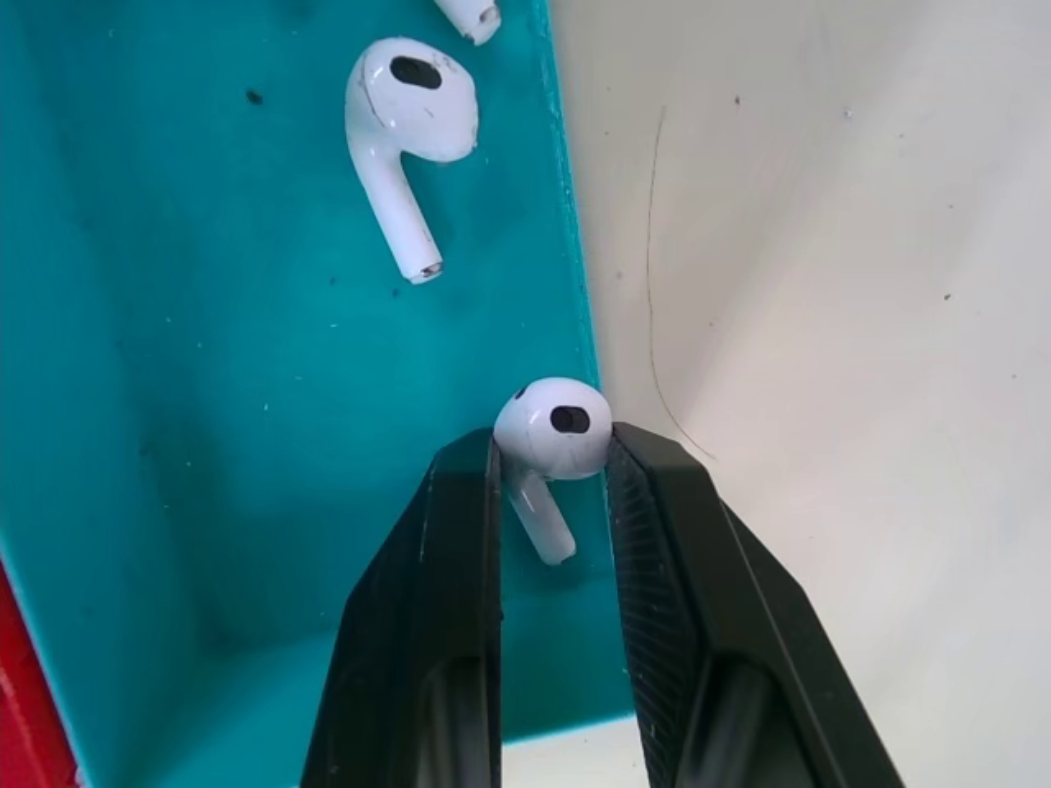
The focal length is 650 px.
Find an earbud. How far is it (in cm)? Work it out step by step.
Location: (411, 94)
Edge pixels: (411, 40), (411, 281)
Apparent size = 281 - 40 = 241 px
True size ≈ 3.3 cm
Depth = focal length * true size / apparent size = 650 * 3.3 / 241 = 8.9 cm
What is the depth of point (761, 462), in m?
0.130
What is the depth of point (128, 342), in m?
0.107
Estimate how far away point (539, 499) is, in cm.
10.4
